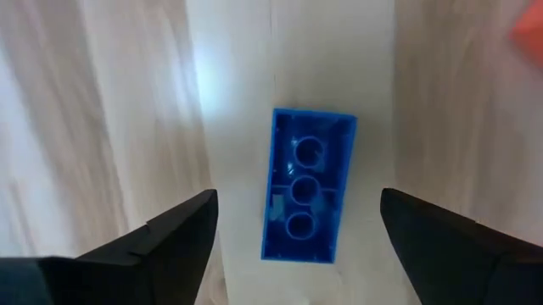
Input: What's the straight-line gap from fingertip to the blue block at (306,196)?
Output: Approximately 0.5 cm.
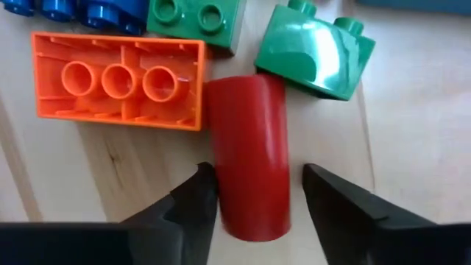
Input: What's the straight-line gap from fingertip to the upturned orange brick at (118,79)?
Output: Approximately 7.1 cm.
